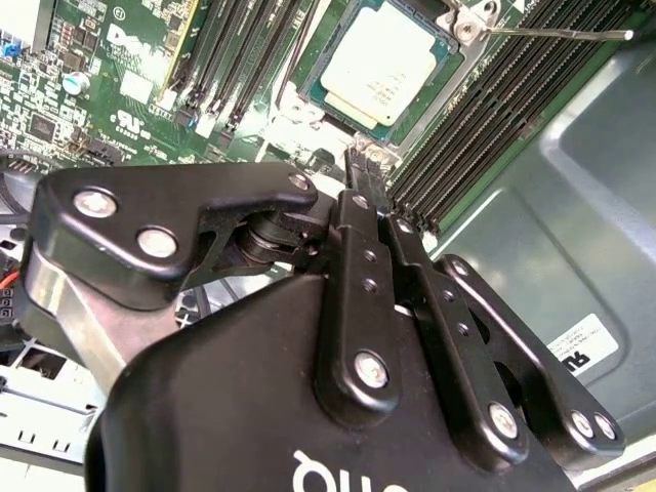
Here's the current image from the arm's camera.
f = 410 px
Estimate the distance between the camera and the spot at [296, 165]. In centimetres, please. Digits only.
22.4

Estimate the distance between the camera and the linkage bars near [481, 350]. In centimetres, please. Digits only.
8.8

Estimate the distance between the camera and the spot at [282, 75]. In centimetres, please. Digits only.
19.4

